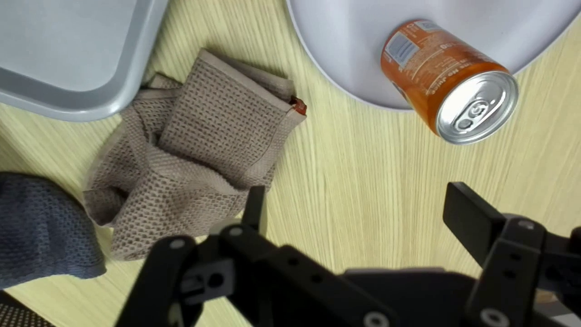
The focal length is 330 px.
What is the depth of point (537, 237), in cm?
10.2
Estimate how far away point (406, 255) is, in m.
0.489
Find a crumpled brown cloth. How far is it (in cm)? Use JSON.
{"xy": [218, 123], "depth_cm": 26.5}
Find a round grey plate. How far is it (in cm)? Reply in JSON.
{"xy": [345, 50], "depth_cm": 27.9}
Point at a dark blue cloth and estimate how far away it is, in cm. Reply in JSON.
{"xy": [42, 226], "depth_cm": 30.7}
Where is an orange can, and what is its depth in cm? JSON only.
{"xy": [422, 68], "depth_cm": 22.8}
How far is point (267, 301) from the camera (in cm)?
9.5
